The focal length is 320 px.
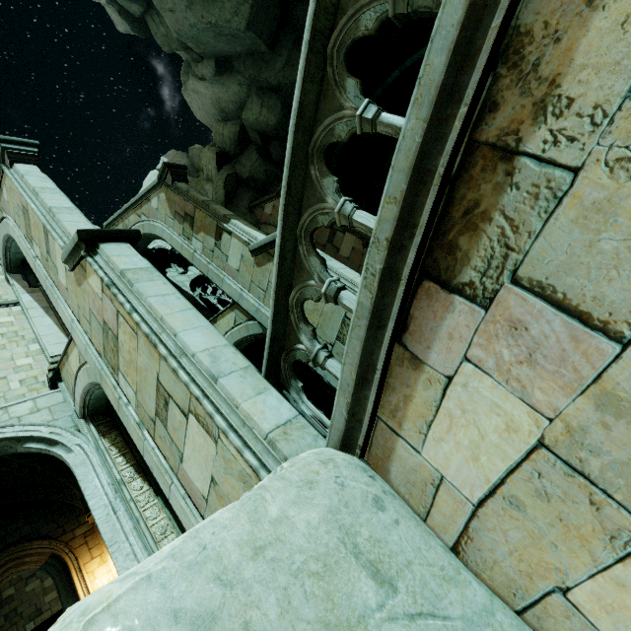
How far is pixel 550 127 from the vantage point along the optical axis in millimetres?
1559

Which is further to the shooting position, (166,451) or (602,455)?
(166,451)

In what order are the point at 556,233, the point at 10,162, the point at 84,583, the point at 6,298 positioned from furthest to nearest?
1. the point at 6,298
2. the point at 84,583
3. the point at 10,162
4. the point at 556,233

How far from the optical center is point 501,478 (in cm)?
205

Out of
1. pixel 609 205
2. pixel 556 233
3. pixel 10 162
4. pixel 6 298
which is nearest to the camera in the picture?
pixel 609 205

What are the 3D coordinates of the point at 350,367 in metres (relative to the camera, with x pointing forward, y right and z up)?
(2.44, 0.27, -0.40)

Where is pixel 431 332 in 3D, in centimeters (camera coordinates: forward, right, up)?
(217, 80, -12)

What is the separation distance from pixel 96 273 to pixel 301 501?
16.0 ft

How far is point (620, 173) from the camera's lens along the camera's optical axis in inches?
56.4

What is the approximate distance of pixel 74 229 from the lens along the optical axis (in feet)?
20.0

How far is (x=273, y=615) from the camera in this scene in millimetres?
1428

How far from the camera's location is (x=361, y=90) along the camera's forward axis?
2.41 m

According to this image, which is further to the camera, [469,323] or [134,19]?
[134,19]

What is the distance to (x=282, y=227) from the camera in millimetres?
3016

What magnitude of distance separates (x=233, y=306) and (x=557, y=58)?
956cm

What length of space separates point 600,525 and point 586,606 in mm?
586

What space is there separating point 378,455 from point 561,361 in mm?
1571

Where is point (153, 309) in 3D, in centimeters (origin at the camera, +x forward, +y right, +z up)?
(411, -211, 8)

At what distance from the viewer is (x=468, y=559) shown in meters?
2.32

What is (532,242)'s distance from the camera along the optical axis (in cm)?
170

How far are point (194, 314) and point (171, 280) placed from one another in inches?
508

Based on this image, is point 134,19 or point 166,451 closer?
point 166,451

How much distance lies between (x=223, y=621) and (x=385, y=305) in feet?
6.09
